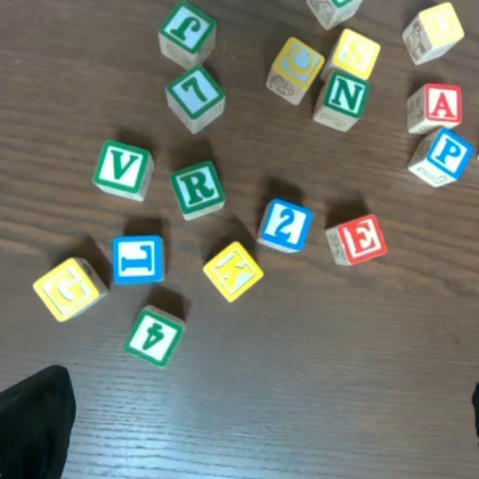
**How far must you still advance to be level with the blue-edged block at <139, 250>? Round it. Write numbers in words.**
seven inches

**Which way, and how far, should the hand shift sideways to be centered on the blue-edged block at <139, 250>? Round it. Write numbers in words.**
left: three inches

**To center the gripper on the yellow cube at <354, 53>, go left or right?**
right

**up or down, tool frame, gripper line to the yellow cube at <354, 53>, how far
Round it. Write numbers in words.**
up: two inches

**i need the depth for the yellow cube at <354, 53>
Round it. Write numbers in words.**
twelve inches

